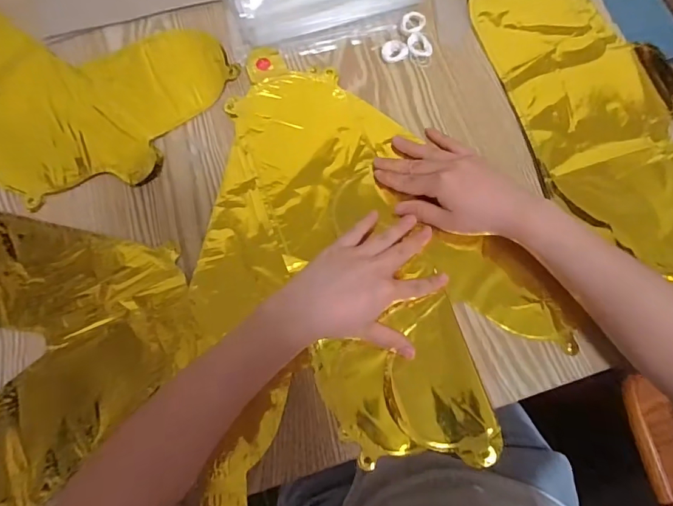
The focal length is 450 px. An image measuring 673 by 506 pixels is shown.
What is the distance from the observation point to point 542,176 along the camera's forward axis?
1.423 ft

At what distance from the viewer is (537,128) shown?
45.5 centimetres

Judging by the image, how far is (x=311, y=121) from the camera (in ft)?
1.51

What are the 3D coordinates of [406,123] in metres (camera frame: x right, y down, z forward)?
(0.073, -0.135, 0.462)

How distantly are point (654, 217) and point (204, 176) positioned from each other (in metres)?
0.45

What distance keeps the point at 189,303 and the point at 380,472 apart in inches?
12.39

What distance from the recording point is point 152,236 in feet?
1.45

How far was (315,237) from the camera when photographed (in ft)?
1.42

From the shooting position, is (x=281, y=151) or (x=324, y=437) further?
(x=281, y=151)

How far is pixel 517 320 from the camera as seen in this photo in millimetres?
403

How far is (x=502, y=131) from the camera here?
45.4 cm

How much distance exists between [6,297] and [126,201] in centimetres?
13.3

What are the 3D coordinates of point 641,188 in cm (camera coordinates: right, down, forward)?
(30.0, -6.3, 42.7)

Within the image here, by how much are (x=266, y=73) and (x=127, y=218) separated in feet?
0.68

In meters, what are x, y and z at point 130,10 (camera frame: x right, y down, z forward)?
(-0.230, -0.272, 0.513)

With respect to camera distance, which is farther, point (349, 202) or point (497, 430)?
point (349, 202)

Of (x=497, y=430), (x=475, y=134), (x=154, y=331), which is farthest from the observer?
(x=475, y=134)

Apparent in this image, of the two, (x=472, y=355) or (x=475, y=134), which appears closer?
(x=472, y=355)

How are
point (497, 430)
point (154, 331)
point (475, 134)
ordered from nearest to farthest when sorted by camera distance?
point (497, 430) < point (154, 331) < point (475, 134)

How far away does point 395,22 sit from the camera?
19.35 inches

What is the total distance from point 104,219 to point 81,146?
0.09 metres

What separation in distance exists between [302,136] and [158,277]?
19.5cm

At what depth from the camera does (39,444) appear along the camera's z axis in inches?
15.49
